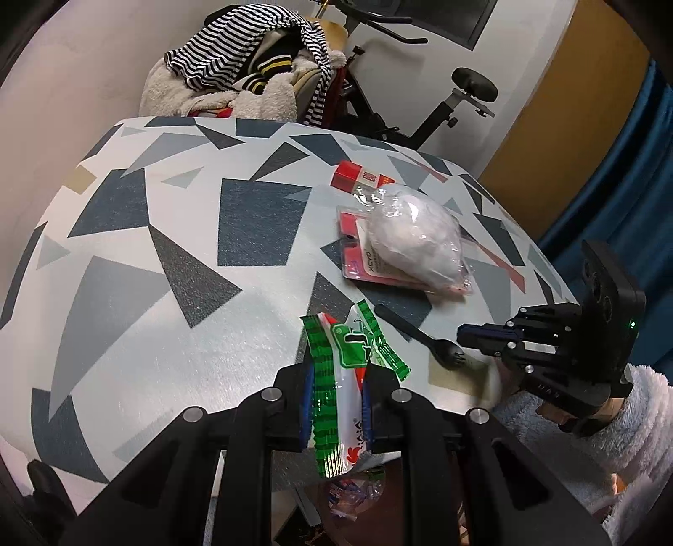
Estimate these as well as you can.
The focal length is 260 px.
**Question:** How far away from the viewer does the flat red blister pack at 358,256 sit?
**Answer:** 25.5 cm, roughly.

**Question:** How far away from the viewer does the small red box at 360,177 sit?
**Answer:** 34.7 cm, roughly.

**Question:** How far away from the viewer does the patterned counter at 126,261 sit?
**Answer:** 18.2 cm, roughly.

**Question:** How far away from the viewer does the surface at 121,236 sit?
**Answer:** 19.3 cm, roughly.

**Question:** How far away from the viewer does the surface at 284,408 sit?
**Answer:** 7.4 cm, roughly.

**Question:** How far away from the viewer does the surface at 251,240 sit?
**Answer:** 24.4 cm, roughly.

